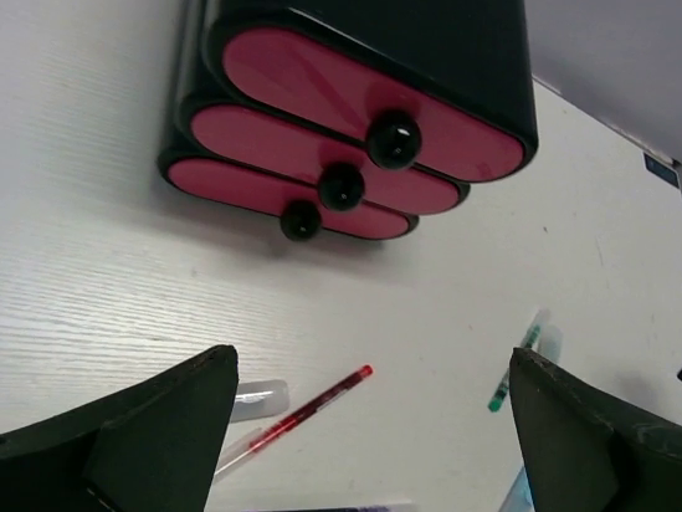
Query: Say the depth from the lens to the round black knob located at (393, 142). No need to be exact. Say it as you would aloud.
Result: two hundred fifty-two millimetres
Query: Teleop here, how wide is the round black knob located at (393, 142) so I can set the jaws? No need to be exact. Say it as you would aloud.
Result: twenty-nine millimetres
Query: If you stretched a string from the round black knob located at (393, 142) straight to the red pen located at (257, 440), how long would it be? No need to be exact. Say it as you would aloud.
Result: two hundred fourteen millimetres
